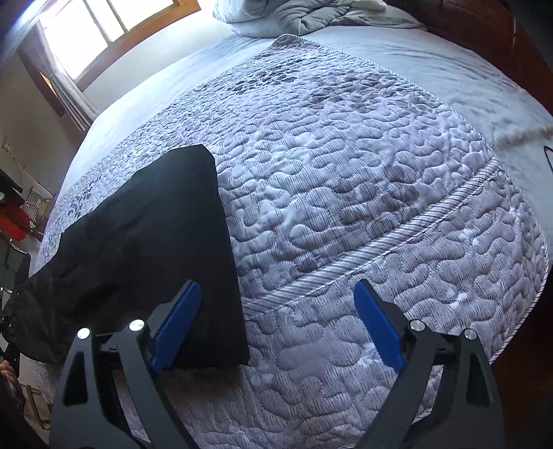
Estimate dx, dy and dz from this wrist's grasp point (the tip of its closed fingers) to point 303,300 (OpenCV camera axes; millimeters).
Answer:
(19, 22, 31)

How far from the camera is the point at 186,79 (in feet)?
1.974

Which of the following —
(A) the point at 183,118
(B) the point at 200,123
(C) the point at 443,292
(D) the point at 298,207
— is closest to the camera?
(C) the point at 443,292

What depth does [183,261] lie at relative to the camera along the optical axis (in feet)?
0.449

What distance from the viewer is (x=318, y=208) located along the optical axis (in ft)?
0.595

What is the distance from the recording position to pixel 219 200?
0.181m

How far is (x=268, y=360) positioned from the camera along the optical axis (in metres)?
0.141

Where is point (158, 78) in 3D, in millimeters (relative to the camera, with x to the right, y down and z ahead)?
(-663, -828, 827)

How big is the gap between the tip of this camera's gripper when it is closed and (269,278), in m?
0.047

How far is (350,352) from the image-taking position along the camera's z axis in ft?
0.421

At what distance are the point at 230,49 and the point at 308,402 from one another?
108.1cm

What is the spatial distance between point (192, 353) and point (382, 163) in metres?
0.223

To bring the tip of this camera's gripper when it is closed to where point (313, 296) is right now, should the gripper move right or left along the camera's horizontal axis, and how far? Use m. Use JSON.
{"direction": "right", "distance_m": 0.027}

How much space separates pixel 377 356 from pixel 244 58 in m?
0.767

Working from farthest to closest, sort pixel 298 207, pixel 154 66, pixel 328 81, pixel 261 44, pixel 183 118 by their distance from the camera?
pixel 154 66
pixel 261 44
pixel 183 118
pixel 328 81
pixel 298 207

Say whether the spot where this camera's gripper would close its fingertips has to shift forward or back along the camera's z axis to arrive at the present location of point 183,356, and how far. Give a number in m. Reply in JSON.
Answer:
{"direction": "back", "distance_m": 0.022}

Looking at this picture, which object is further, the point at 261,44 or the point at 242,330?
the point at 261,44

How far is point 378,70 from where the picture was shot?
273mm

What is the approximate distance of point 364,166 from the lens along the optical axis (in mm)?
188

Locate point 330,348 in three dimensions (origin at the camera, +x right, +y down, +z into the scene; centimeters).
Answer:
(3.9, 9.0, 13.5)

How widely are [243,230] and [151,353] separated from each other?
0.143 meters

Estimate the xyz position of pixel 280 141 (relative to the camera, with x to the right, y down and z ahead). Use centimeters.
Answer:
(0.3, -9.8, 23.1)

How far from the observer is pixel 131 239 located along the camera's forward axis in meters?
0.142

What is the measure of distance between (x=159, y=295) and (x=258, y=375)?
0.315 feet

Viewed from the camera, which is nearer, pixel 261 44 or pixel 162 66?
pixel 261 44

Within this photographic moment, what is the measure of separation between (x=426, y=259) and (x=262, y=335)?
0.148 m

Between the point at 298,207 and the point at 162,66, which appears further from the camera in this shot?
the point at 162,66
